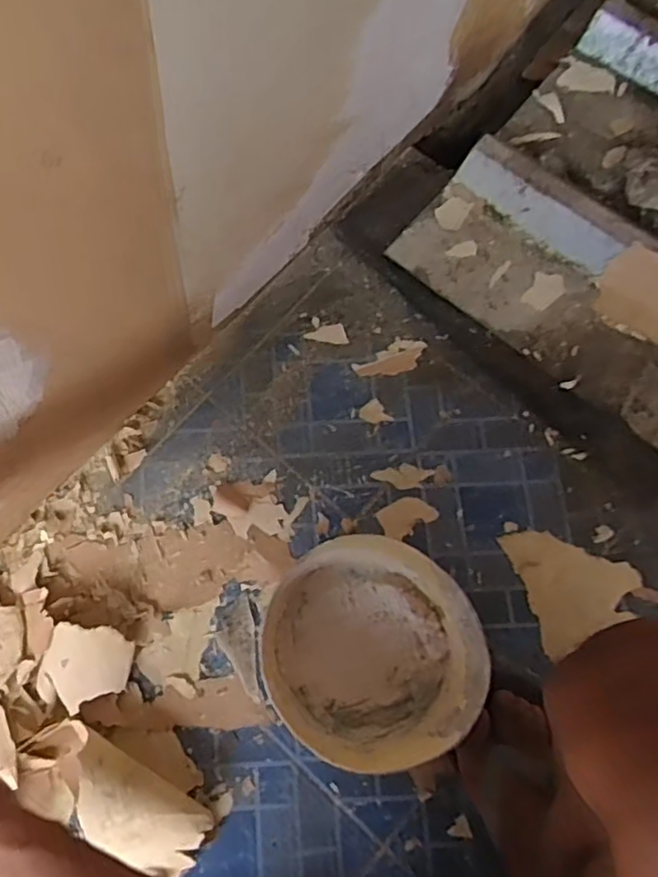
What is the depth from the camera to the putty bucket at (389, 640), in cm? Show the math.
Edge pixels: (374, 534), (374, 775)
Actual span across the line of sight ≈ 21.6 cm
Span in the image = 775 − 534 = 241 px
Focal length ≈ 650 px
Distance = focal length × actual span ÷ span in the image = 650 × 21.6 ÷ 241 = 58.3 cm
